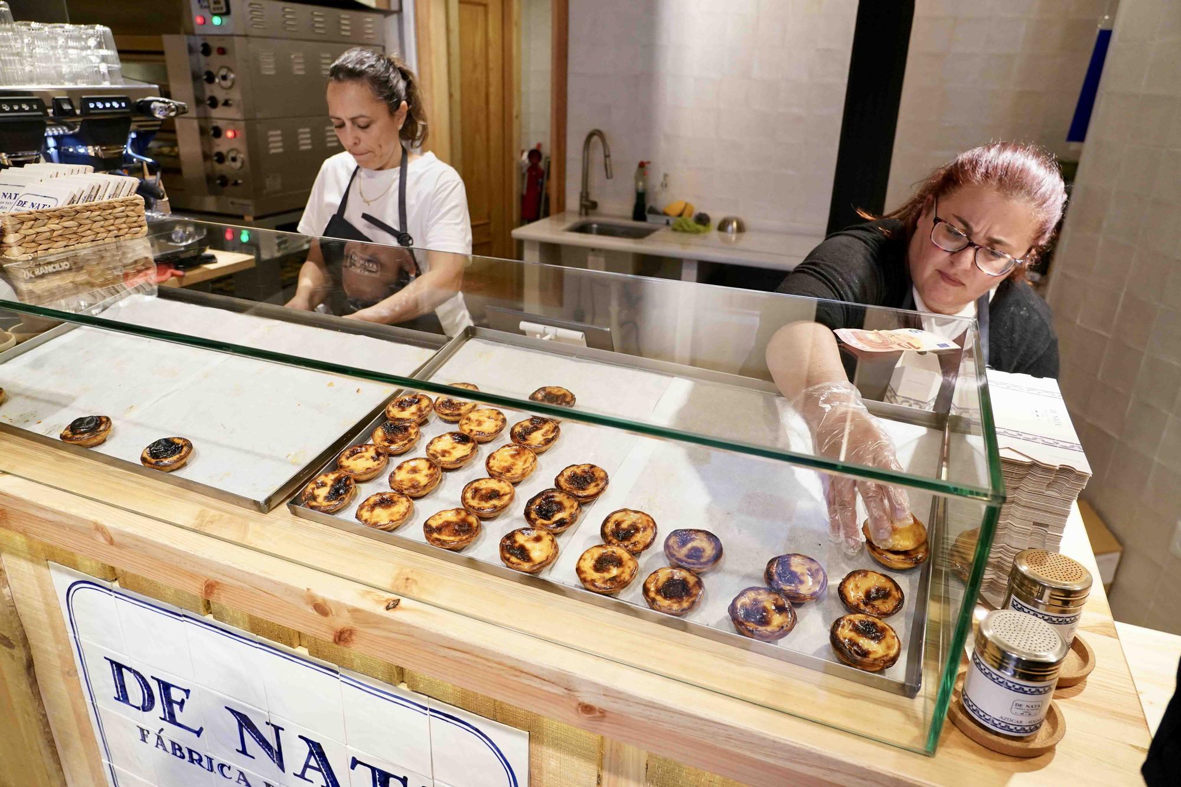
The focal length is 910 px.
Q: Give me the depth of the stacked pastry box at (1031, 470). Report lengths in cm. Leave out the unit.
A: 82.5
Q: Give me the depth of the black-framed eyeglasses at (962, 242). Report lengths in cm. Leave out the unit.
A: 130.8
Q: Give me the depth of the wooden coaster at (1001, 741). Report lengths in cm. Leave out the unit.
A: 75.7
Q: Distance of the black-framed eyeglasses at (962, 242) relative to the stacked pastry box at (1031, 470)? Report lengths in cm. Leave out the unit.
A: 57.8
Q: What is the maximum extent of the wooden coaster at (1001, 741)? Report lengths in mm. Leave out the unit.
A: 96
